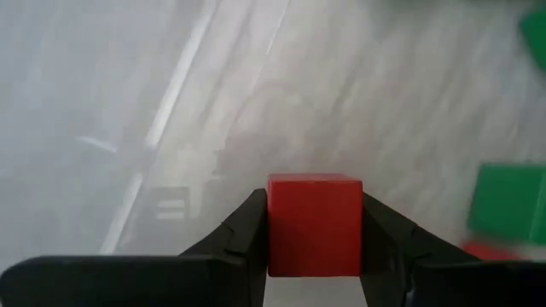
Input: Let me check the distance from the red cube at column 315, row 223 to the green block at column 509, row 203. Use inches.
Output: 3.6 in
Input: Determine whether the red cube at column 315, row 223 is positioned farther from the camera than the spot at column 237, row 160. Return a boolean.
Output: false
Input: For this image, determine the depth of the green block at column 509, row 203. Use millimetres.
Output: 112 mm
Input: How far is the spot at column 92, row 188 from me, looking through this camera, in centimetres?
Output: 11.5 cm
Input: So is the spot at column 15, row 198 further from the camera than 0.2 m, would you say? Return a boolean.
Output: false
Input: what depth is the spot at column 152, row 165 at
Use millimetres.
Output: 118 mm
